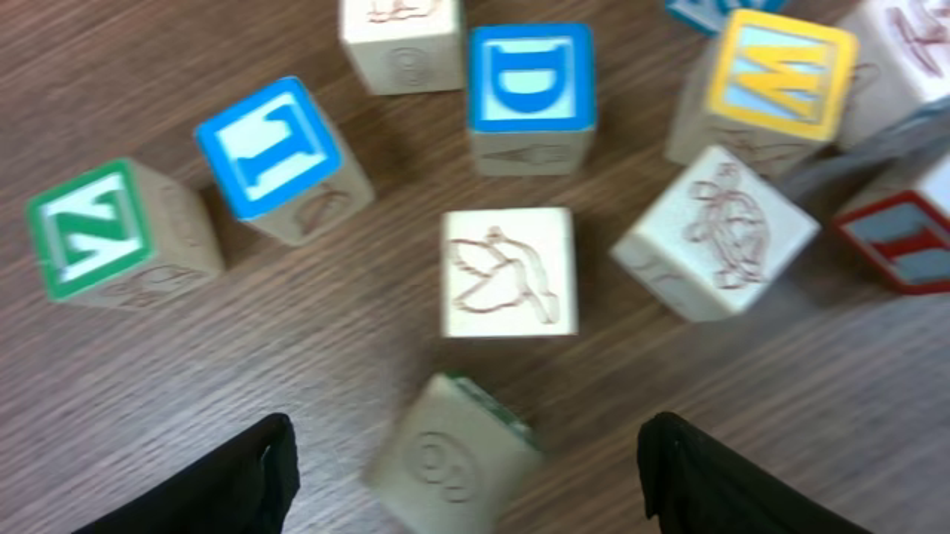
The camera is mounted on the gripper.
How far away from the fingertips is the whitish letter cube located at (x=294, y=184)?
approx. 7.5 cm
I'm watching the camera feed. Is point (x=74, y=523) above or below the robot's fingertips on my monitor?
below
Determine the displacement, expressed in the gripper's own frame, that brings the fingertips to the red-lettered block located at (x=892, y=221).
10.3 cm right, then 3.1 cm up, then 4.0 cm forward
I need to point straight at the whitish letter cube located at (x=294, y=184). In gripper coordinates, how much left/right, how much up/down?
4.5 cm left, then 3.8 cm up
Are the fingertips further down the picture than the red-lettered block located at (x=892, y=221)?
yes
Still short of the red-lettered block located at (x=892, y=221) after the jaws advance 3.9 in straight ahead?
no
